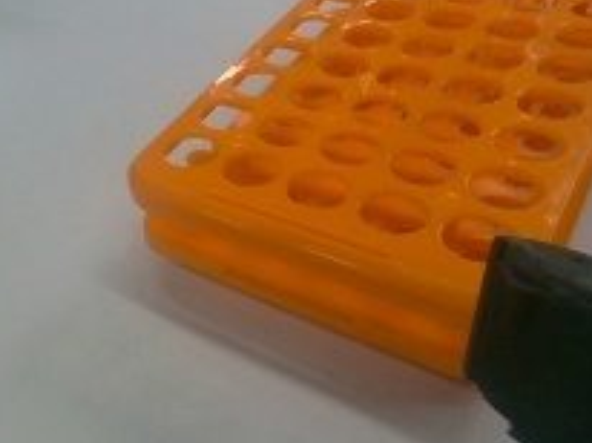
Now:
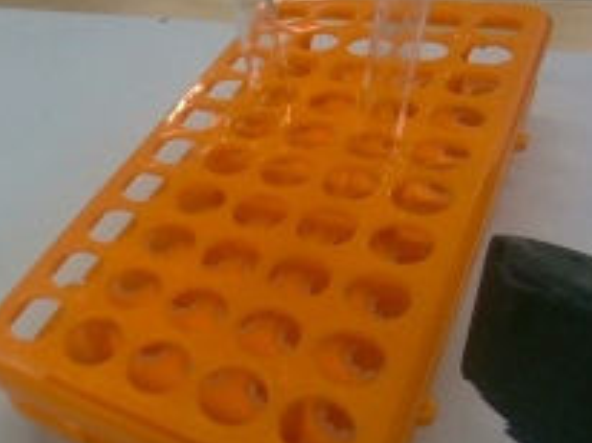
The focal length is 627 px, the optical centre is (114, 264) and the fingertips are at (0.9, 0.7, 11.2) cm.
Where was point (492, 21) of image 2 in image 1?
out of view
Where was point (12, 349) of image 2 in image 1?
[169, 173]
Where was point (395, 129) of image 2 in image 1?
[537, 17]
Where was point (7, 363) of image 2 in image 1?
[163, 185]
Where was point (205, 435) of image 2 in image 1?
[370, 241]
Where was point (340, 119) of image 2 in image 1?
[479, 8]
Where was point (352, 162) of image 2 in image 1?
[495, 41]
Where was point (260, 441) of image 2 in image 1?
[423, 246]
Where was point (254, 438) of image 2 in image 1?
[418, 244]
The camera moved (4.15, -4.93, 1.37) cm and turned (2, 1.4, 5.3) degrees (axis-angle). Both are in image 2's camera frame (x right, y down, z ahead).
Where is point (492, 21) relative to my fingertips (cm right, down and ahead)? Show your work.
Same point in image 1: out of view, so can't triangulate
Depth by eye ≈ 26.5 cm
Right of the camera ≈ 16.2 cm
Down from the camera ≈ -10.4 cm
Offset = (right, down, depth) − fingertips = (16.2, -10.4, 26.5) − (0.9, 0.7, 11.2) = (15.3, -11.1, 15.3) cm
Between the fingers? no
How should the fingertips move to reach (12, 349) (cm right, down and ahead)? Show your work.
Same point in image 1: (169, 173)
Lens distortion: small
Corrected for the turn = (169, 173) rotated by (-2, -1.4, -5.3) degrees = (146, 191)
Disparity in y = 191 − 349 = -158 px
Pixels from centre = 191 − 264 = -73 px
Depth = (focal length × move down − pixels from centre × move ahead) ÷ disparity = (627 × (-4.93) − (-73) × 1.37) ÷ (-158) = (-3091.11 − (-100.01)) ÷ (-158) = -2991.1 ÷ (-158) = 18.9 cm
Right of the camera = (x − centre x) × depth ÷ focal length = (12 − 114) × 18.9 ÷ 627 = -3.1 cm
Down from the camera = (y − centre y) × depth ÷ focal length = (349 − 264) × 18.9 ÷ 627 = 2.6 cm
Offset = (right, down, depth) − fingertips = (-3.1, 2.6, 18.9) − (0.9, 0.7, 11.2) = (-4.0, 1.9, 7.7) cm
Between the fingers? no
